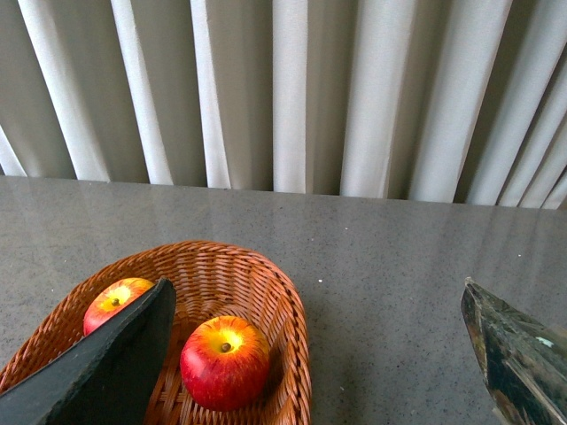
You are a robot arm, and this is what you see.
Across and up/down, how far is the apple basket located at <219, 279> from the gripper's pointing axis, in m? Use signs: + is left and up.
(0.082, -0.199)
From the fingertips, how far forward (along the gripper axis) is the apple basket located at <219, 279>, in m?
0.242
